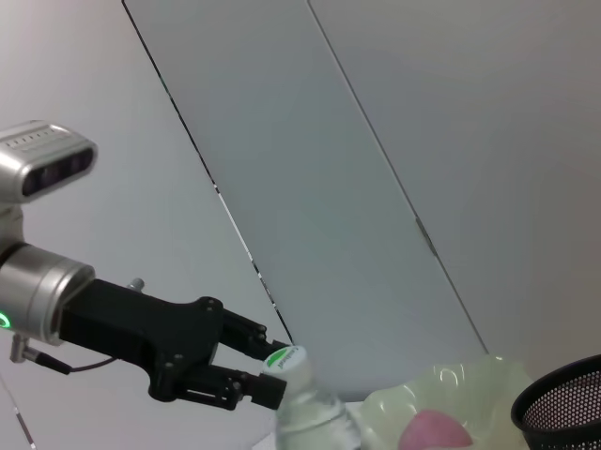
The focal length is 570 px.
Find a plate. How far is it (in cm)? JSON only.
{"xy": [470, 389], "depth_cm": 57.3}
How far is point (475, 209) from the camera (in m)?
0.56
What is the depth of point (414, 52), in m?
0.55
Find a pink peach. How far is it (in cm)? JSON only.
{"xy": [434, 433], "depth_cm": 48.6}
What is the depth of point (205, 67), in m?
0.85
